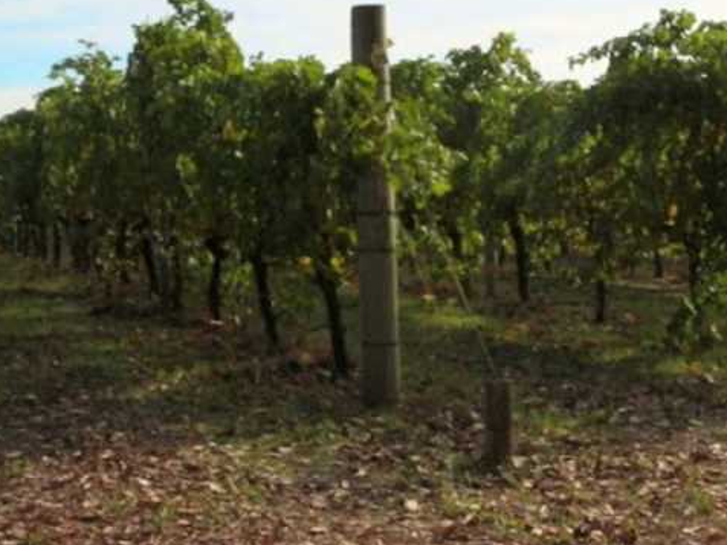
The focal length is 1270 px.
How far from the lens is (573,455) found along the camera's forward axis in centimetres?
906

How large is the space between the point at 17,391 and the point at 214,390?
73.0 inches

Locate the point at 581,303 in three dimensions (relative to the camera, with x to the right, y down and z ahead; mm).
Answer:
(3605, 514, 20864)

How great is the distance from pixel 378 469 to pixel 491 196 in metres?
12.5

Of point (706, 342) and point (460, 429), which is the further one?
point (706, 342)

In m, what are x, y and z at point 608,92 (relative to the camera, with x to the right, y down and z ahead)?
(2.56, -1.88, 13.02)

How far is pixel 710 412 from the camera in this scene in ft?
34.3

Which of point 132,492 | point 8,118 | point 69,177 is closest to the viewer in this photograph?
point 132,492

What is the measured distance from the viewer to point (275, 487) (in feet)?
27.4

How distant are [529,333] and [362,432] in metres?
6.57

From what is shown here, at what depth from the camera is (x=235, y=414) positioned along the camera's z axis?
1082 centimetres

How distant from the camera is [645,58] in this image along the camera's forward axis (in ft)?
42.5

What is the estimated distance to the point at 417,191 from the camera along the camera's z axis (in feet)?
37.6

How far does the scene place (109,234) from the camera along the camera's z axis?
21.8 meters

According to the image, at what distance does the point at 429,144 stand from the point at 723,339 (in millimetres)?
4634

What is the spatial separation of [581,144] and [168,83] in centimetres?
499

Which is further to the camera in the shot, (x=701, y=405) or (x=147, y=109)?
(x=147, y=109)

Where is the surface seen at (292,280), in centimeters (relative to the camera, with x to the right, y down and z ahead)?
(-74, 8, 1343)

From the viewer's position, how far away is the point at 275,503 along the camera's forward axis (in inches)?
313

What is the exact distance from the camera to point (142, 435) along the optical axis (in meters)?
10.0

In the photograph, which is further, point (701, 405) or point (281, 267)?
point (281, 267)

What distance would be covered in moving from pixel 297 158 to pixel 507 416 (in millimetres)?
4255

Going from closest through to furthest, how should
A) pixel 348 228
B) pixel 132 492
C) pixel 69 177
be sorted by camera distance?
pixel 132 492 → pixel 348 228 → pixel 69 177
